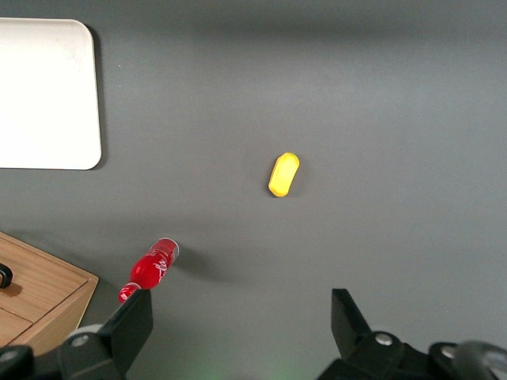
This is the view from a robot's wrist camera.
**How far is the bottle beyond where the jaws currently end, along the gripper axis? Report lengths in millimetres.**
330

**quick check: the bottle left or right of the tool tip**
left

